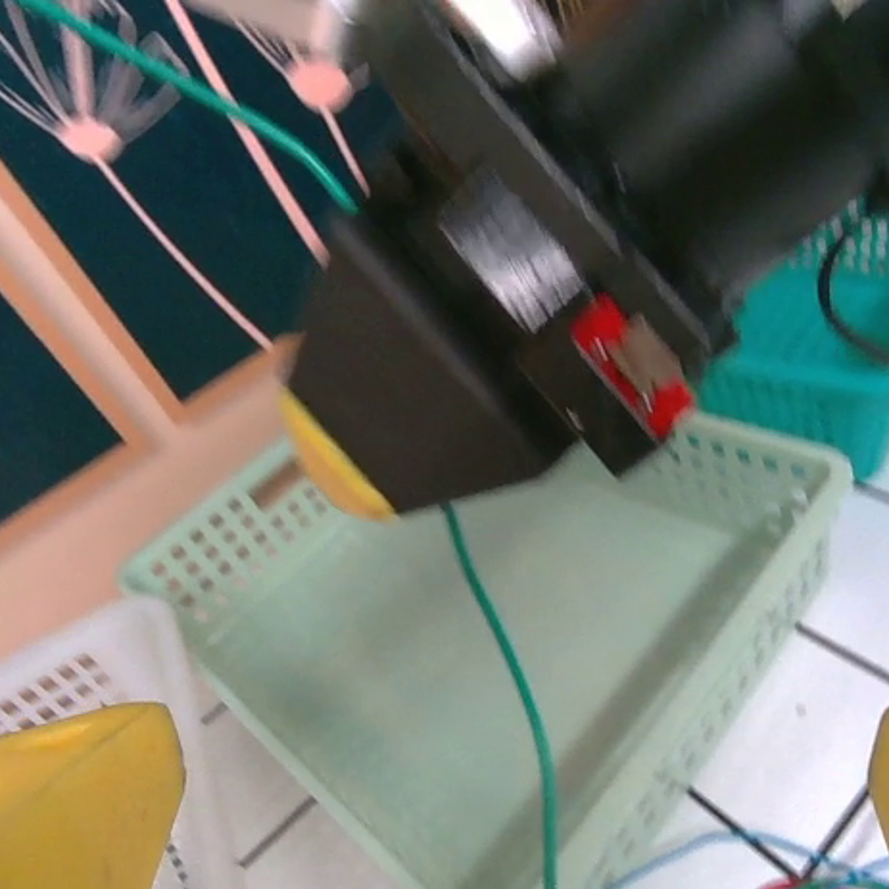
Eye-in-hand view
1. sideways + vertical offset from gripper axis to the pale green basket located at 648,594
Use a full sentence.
In the gripper's frame, pointing the fingers straight at the pale green basket located at 648,594 calls for a shift of 7.1 cm to the right and 17.9 cm down.
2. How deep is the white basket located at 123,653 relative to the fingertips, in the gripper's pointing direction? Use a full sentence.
The forward distance from the fingertips along the tool axis to the white basket located at 123,653 is 23.8 cm.
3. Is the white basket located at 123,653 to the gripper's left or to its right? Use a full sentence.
The white basket located at 123,653 is positioned to the gripper's left.
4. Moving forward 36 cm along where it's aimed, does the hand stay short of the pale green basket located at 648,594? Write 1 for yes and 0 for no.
0
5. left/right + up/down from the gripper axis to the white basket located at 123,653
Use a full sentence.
Aligning the claw with the white basket located at 123,653 in the end effector's frame takes 20.7 cm to the left and 19.0 cm down.
